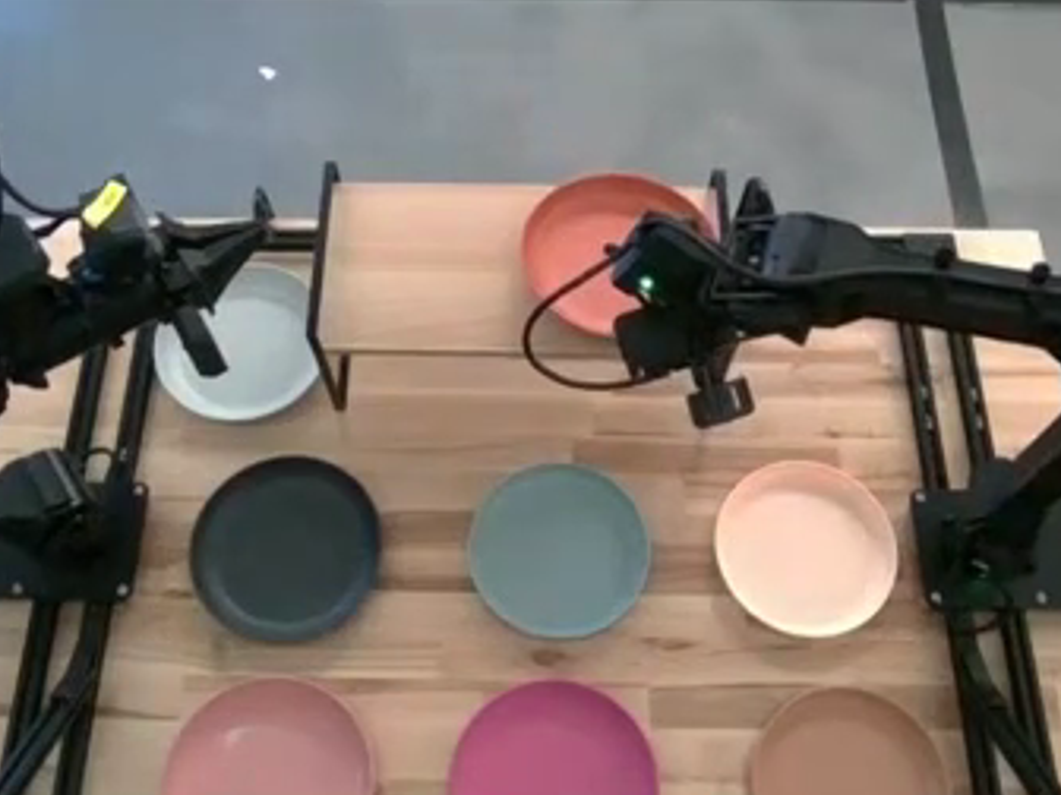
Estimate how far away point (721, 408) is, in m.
0.870
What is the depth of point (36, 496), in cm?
89.6
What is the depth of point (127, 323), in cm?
76.1
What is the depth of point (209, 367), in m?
0.748
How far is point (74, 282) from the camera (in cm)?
74.6
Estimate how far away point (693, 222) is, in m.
0.876
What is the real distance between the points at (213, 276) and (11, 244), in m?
0.157
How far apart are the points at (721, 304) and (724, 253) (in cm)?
4.2
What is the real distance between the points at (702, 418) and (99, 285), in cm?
49.7
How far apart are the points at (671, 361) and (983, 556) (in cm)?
37.3
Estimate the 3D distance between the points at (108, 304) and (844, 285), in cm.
52.7
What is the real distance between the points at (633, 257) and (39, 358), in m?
0.447
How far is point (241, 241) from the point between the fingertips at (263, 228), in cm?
2.5
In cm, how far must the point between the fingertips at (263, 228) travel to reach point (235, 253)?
3.3
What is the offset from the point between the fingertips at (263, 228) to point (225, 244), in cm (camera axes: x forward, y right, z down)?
-2.1, -2.4, 1.6
